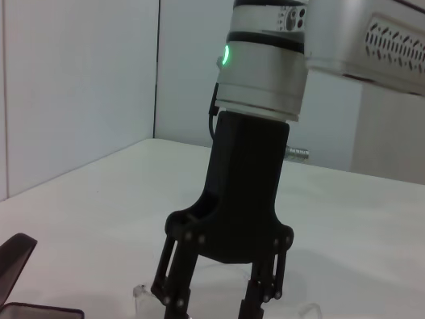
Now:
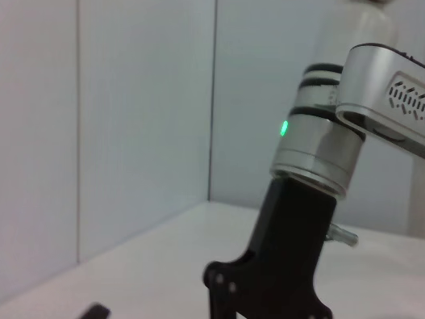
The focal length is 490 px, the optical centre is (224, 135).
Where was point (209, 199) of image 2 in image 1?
[154, 137]
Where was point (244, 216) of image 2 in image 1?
[193, 154]
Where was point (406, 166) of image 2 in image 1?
[354, 105]
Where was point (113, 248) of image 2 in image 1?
[46, 183]
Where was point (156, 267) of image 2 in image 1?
[93, 202]
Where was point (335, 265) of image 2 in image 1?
[280, 201]
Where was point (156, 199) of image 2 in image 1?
[94, 134]
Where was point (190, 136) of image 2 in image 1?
[133, 68]
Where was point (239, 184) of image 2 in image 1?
[186, 121]
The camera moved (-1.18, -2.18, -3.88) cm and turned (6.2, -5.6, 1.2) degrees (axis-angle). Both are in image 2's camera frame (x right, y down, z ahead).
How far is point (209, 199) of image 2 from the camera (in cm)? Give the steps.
In image 1: (154, 137)
Lens distortion: small
With the camera's turn undone = (154, 137) rotated by (-6.2, 5.6, -1.2) degrees = (203, 191)
Parallax in y = 191 - 199 = -8 px, too small to triangulate
Estimated depth: about 100.6 cm
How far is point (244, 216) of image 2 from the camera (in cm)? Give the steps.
In image 1: (193, 154)
Lens distortion: small
With the camera's turn undone = (193, 154) rotated by (-6.2, 5.6, -1.2) degrees = (242, 208)
Parallax in y = 208 - 216 = -8 px, too small to triangulate
Estimated depth: about 91.9 cm
